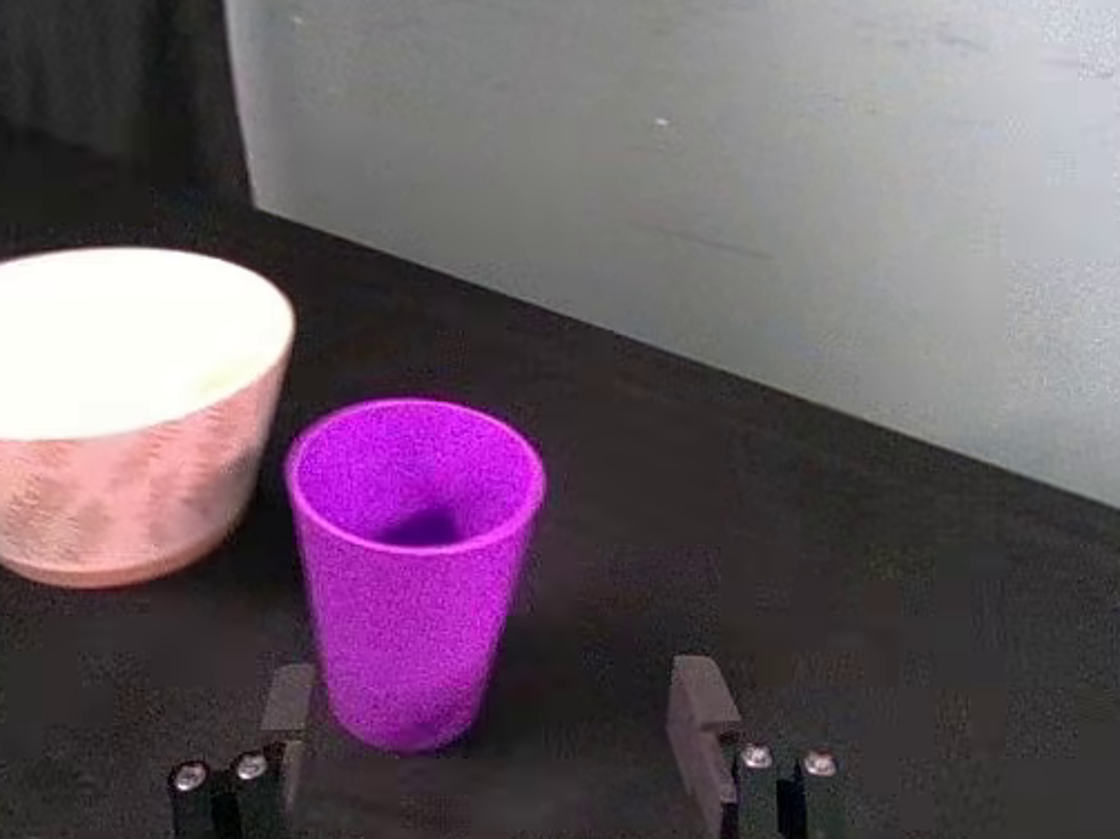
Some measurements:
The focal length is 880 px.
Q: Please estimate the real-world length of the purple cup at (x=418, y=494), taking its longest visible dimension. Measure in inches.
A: about 4 inches
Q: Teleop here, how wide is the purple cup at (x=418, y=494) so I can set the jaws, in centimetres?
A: about 6 centimetres
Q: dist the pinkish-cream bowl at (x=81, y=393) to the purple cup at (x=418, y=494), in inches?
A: about 7 inches
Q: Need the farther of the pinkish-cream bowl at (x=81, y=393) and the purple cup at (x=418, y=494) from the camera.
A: the pinkish-cream bowl
